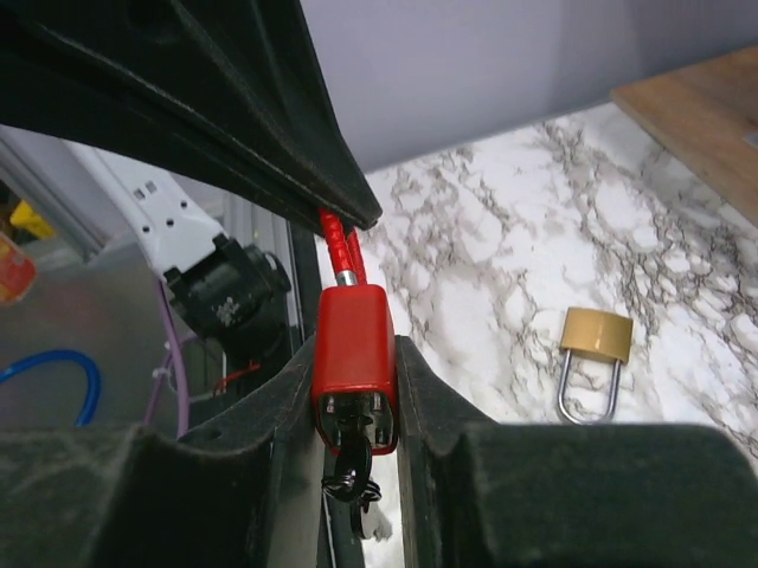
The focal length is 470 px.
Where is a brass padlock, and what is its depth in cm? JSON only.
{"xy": [598, 336], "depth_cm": 41.2}
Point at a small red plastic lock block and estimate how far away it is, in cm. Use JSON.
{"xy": [353, 366], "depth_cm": 10.1}
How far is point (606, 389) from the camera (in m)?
0.397
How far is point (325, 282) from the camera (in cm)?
54.9
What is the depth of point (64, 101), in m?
0.092
